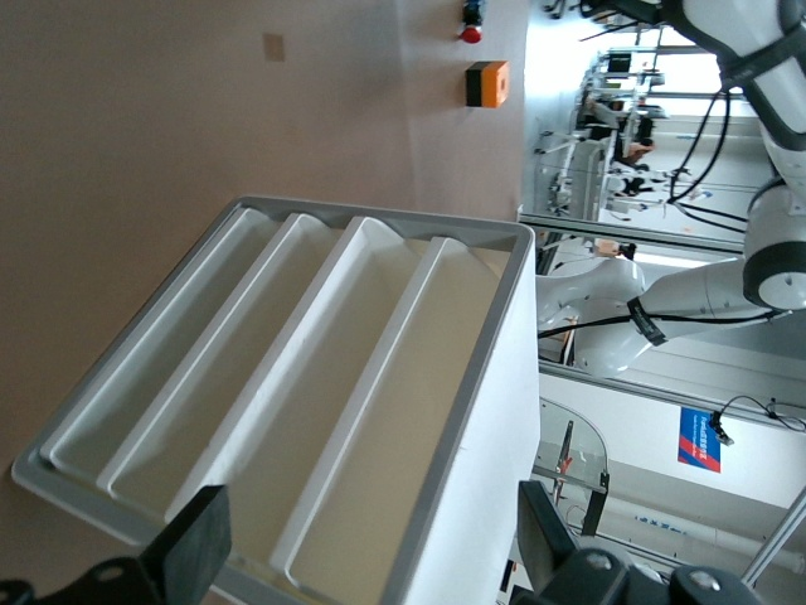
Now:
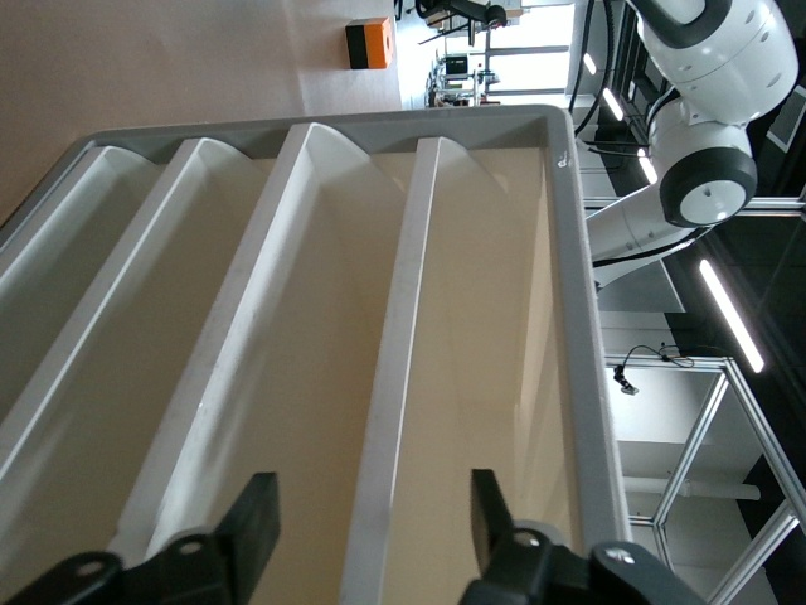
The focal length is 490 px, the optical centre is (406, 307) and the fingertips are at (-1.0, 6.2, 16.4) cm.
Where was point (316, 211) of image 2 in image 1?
[366, 268]
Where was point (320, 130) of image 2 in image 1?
[371, 222]
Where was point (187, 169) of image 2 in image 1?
[289, 233]
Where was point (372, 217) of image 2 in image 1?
[403, 275]
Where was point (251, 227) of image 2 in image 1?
[311, 286]
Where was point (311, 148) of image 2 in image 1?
[366, 230]
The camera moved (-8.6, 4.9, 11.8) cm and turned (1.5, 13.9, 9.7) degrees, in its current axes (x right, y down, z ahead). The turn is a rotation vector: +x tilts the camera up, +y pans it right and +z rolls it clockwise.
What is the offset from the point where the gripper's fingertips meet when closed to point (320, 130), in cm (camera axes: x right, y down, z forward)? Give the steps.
In image 1: (371, 222)
Lens distortion: small
Corrected for the turn = (371, 222) rotated by (-1.5, -13.9, -9.7) degrees = (234, 249)
Disparity in y = 249 - 130 = 119 px
Pixels from centre = 249 - 307 = -58 px
Depth = (focal length * move down - pixels from centre * move ahead) / disparity = (490 * 4.9 - (-58) * 11.8) / 119 = (2401 - (-684.4)) / 119 = 3085.4 / 119 = 25.9 cm
Right of the camera = (x - centre x) * depth / focal length = (320 - 406) * 25.9 / 490 = -4.5 cm
Down from the camera = (y - centre y) * depth / focal length = (130 - 307) * 25.9 / 490 = -9.4 cm
Offset = (right, down, depth) - fingertips = (-4.5, -9.4, 25.9) - (-1.0, 6.2, 16.4) = (-3.5, -15.6, 9.5) cm
Would closing now pinch that exact spot? no
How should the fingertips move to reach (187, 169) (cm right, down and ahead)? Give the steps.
In image 1: (289, 233)
Lens distortion: small
Corrected for the turn = (289, 233) rotated by (-1.5, -13.9, -9.7) degrees = (143, 273)
Disparity in y = 273 - 169 = 104 px
Pixels from centre = 273 - 307 = -34 px
Depth = (focal length * move down - pixels from centre * move ahead) / disparity = (490 * 4.9 - (-34) * 11.8) / 104 = (2401 - (-401.2)) / 104 = 2802.2 / 104 = 26.9 cm
Right of the camera: about -12.2 cm
Down from the camera: about -7.7 cm
Offset = (right, down, depth) - fingertips = (-12.2, -7.7, 26.9) - (-1.0, 6.2, 16.4) = (-11.2, -13.9, 10.5) cm
Would closing now pinch that exact spot? no
